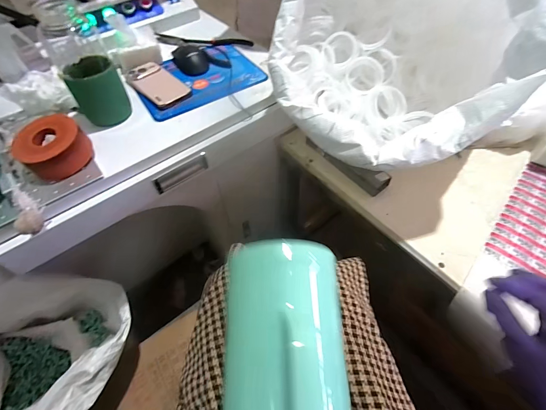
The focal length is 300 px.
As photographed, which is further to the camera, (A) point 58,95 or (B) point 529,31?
(A) point 58,95

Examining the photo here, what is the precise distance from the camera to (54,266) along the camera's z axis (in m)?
0.720

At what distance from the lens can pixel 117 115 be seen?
1.868 ft

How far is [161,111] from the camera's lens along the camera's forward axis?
23.06 inches

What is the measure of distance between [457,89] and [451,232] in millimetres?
240

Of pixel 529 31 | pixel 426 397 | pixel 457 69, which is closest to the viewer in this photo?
pixel 529 31

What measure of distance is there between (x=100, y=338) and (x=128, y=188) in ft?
1.846

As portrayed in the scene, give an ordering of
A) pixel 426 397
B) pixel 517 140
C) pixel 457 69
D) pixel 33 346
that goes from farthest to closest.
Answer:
pixel 33 346 → pixel 426 397 → pixel 517 140 → pixel 457 69

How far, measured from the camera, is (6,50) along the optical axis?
64.6cm

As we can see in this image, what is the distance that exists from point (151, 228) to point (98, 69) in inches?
22.49

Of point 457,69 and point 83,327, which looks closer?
point 457,69

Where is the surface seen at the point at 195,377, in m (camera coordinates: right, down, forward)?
(-0.104, 0.231, 0.402)

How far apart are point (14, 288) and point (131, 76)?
0.548m

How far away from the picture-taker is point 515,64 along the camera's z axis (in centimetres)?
37.0

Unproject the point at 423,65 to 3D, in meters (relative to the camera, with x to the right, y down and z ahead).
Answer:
(0.254, -0.235, 0.507)

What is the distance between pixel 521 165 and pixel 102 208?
2.631 ft

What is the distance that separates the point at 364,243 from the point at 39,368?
0.994 metres

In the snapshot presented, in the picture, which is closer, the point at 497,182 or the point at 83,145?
the point at 83,145

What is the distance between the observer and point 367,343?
0.401 meters

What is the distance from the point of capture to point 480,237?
523 millimetres

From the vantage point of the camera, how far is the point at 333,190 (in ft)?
2.007

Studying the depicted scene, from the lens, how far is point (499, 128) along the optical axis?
0.621m

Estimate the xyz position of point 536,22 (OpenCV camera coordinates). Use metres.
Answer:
(0.300, -0.207, 0.341)
